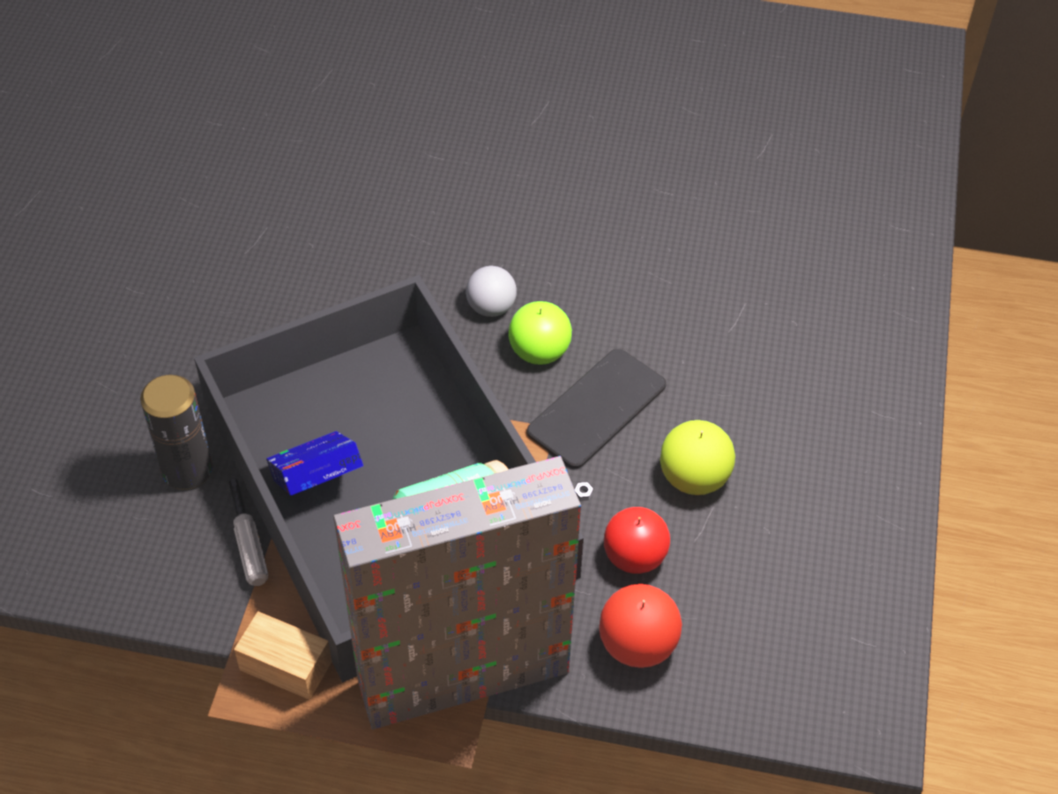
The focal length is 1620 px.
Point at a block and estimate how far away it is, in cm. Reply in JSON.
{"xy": [283, 655], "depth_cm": 152.3}
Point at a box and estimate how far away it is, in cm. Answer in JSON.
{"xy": [314, 462], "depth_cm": 162.1}
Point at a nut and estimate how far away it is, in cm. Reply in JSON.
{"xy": [584, 487], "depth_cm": 169.0}
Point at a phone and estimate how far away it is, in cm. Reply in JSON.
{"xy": [596, 408], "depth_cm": 174.8}
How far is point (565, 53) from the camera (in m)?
2.11
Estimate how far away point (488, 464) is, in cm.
161.3
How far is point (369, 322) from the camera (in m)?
1.78
